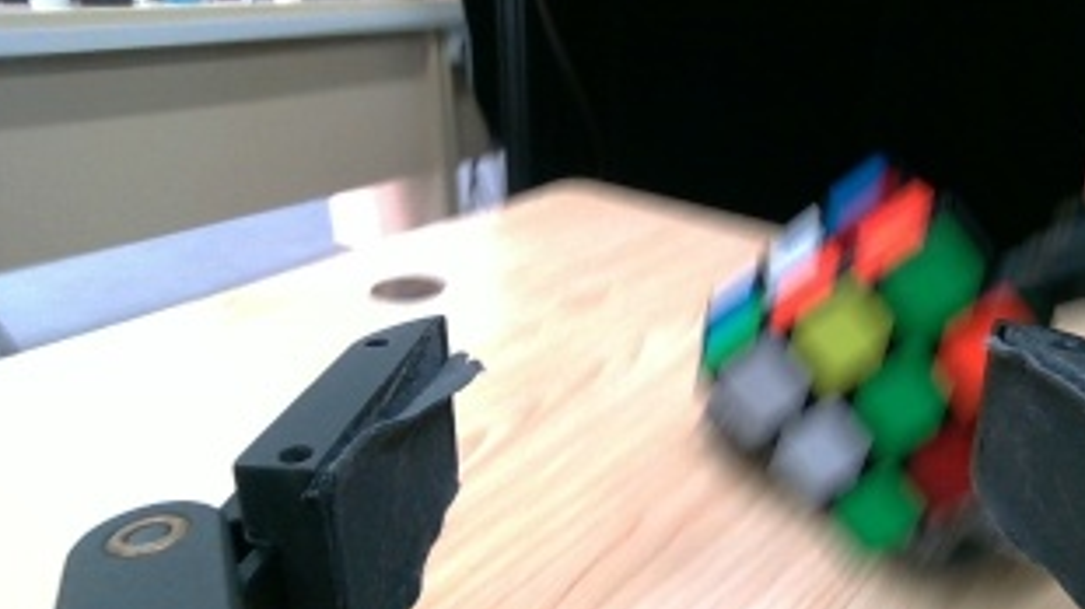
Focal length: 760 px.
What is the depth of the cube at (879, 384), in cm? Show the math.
Physical span ~ 10.9 cm
Edges: (777, 481), (980, 289)
Span in the image = sqrt((980 - 777)**2 + (481 - 289)**2) = 279 px
Distance from the camera = focal length * physical span / span in the image = 760 * 10.9 / 279 = 29.7 cm
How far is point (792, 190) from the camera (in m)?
1.281
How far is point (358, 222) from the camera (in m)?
1.980
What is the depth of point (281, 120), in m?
1.532
